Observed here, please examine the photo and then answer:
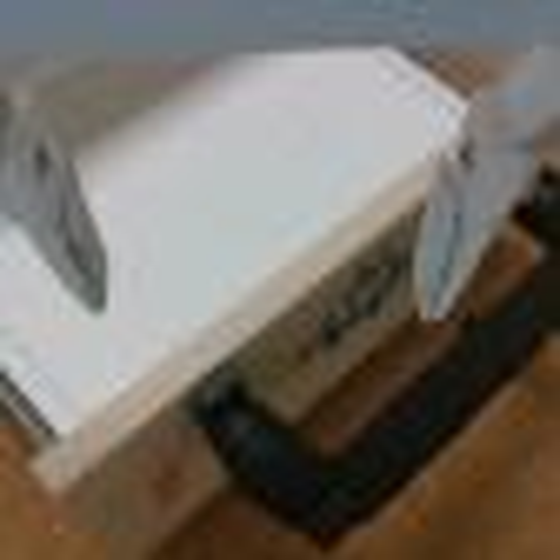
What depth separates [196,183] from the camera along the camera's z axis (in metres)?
0.395

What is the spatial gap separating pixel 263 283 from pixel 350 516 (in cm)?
9.8

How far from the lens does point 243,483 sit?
275 millimetres

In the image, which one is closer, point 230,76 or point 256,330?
point 256,330

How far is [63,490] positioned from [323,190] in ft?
0.712

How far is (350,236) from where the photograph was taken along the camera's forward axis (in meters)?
0.305

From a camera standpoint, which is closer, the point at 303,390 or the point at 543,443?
the point at 303,390

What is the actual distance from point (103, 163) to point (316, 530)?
0.240 metres

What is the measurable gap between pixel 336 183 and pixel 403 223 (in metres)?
0.085

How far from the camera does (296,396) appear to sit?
1.299 ft

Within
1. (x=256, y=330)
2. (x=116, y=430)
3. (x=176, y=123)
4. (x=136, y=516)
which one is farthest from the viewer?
(x=176, y=123)

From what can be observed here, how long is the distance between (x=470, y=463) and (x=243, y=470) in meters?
0.207

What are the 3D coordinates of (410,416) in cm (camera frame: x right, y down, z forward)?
(5.1, 5.6, 28.8)

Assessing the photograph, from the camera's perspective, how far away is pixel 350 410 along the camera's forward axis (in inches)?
17.35

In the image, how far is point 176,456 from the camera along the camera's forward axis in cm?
31.1

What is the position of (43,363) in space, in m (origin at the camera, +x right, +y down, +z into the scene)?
(-0.117, 0.040, 0.340)

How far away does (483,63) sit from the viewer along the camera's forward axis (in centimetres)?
55.2

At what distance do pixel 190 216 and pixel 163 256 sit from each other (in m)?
0.029

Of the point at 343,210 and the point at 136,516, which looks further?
the point at 343,210

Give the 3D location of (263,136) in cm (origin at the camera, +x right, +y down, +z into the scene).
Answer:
(-1.4, -8.5, 41.3)

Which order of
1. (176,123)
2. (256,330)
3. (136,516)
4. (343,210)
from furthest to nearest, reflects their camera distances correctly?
(176,123)
(343,210)
(136,516)
(256,330)

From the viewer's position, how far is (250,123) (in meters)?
0.418

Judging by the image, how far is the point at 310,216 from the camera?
38.6 centimetres
